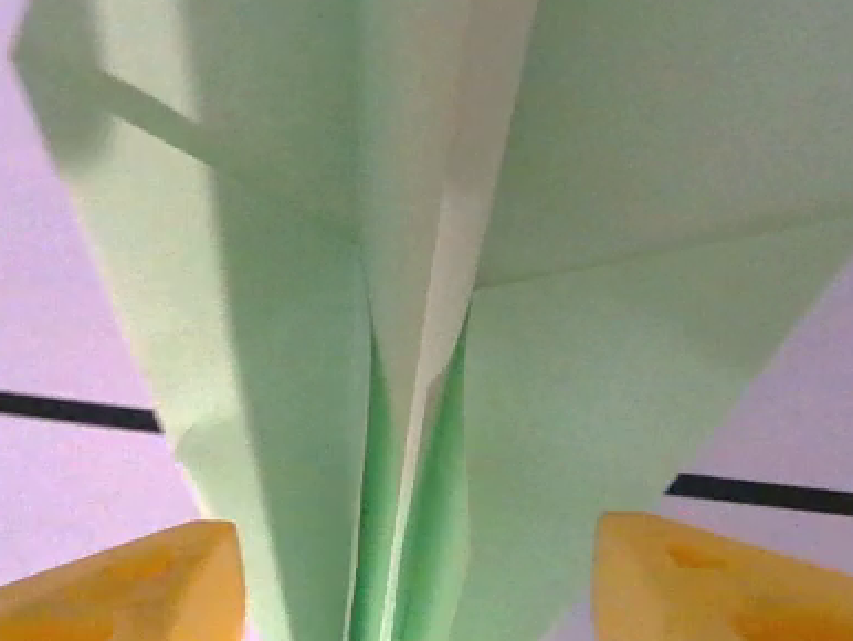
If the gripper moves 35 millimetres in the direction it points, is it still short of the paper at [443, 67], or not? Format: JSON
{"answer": true}
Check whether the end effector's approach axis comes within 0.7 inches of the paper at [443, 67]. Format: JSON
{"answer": false}
